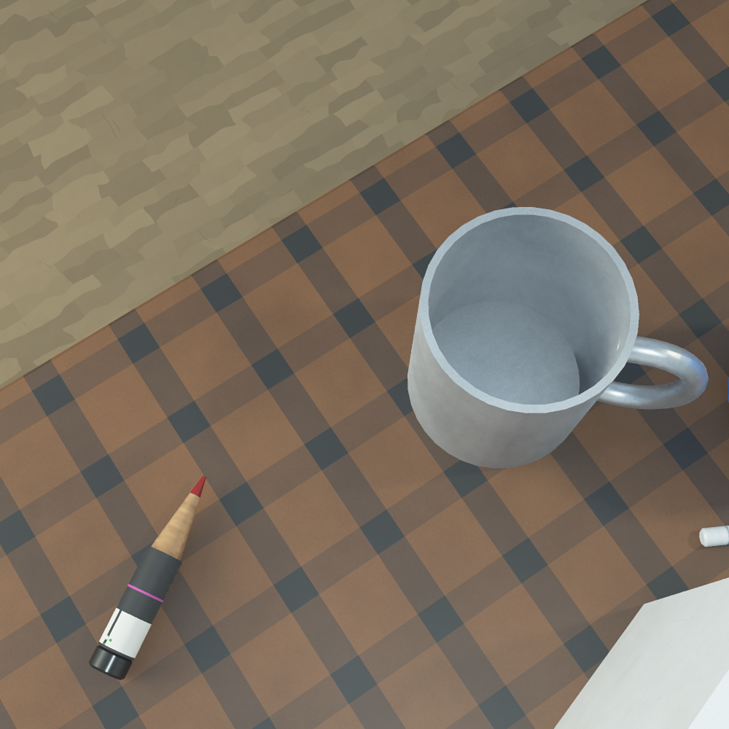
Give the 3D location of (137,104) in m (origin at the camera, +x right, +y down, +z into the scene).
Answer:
(-0.295, -0.338, 1.399)

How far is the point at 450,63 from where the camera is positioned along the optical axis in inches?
55.94

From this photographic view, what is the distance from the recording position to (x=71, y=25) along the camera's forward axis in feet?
4.701

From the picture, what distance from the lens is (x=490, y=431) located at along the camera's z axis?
405mm

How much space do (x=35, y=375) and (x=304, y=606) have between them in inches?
6.12

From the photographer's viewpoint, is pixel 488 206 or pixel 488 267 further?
pixel 488 206

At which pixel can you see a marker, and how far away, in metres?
(145, 593), 0.431 metres

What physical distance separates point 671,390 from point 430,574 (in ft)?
0.405

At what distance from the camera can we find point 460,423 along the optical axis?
41.3 centimetres

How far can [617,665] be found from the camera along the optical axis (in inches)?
15.94

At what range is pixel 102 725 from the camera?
431mm

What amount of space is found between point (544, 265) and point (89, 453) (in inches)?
8.20

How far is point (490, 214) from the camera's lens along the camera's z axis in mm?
393

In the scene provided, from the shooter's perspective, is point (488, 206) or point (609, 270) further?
point (488, 206)

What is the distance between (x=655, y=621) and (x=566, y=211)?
0.634ft

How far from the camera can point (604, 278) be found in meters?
0.403

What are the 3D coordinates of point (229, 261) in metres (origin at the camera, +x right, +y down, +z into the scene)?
(-0.061, -0.047, 0.489)

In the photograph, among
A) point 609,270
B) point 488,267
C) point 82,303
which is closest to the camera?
point 609,270
